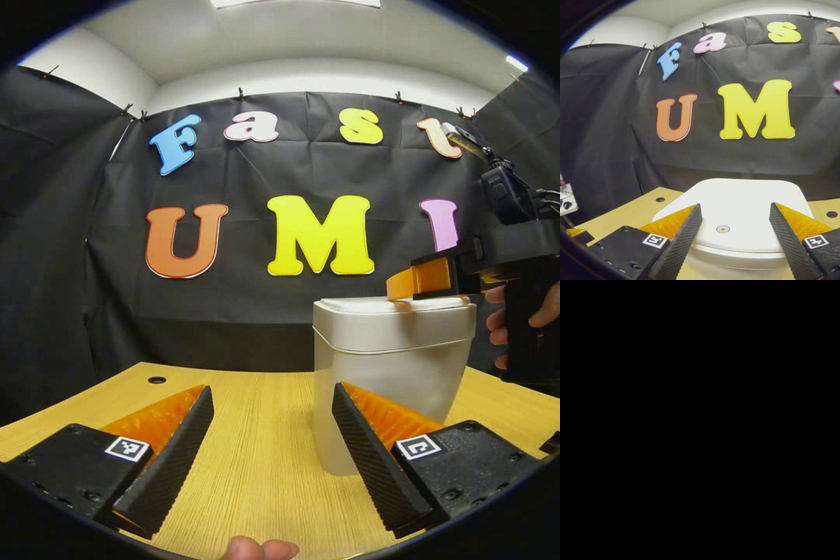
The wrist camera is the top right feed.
Depth reading at the spot at x=736, y=246?
1. 0.09 m
2. 0.05 m
-> 1
Estimate, in the real 3D scene, the distance from the spot at x=636, y=155 to the spot at x=810, y=232.
1. 1.17 m
2. 0.55 m
-> 1
The spot at x=636, y=155: more than 2.5 m from the lens or not?
1. No
2. Yes
-> 1
